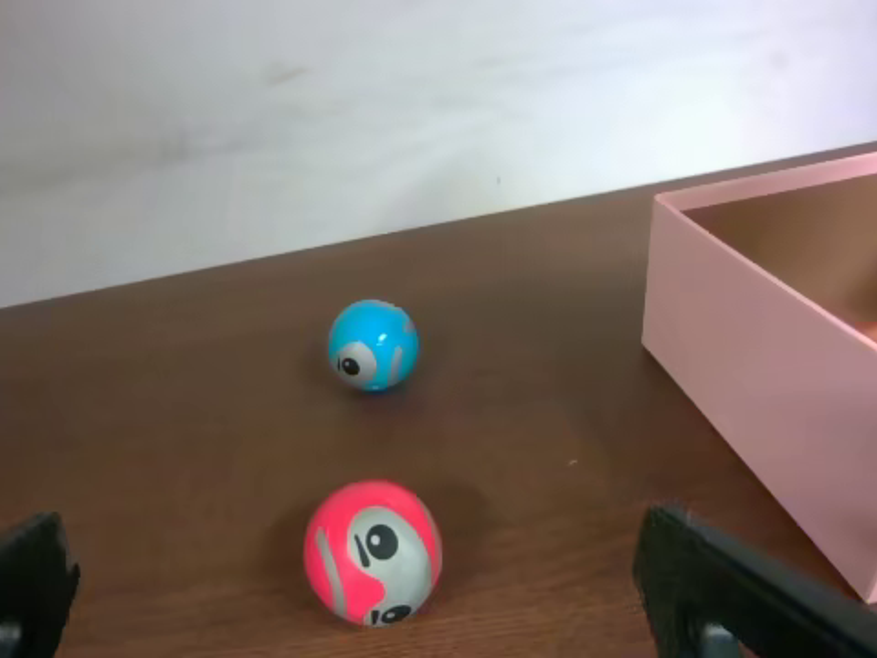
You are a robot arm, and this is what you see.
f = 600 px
> Applying a synthetic depth-of-field filter focused right near the lens, which would lose less detail, the blue ball located at (371, 331) or the red-and-grey ball located at (371, 556)?
The red-and-grey ball.
> Which of the red-and-grey ball located at (371, 556) or the blue ball located at (371, 331) could a straight wire from the camera reach using the shorter length?
The red-and-grey ball.
> In OpenGL-style texture coordinates with v = 0 at the bottom of the image, which has the smaller v, the blue ball located at (371, 331) or the red-and-grey ball located at (371, 556)?
The red-and-grey ball.
